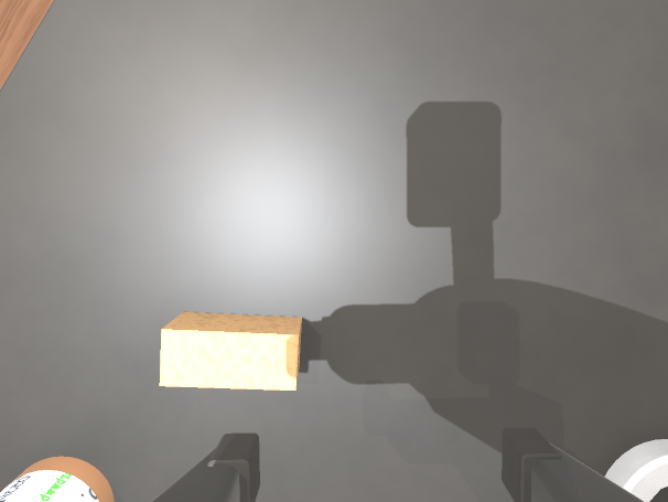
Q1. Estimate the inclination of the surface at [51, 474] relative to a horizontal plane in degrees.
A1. 89

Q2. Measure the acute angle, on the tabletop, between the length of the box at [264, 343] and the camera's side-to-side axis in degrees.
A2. 3

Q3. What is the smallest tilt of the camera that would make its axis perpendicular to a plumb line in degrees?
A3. 84

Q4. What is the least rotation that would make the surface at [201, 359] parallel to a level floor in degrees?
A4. 0

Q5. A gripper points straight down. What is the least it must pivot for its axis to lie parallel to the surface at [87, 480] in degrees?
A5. 1

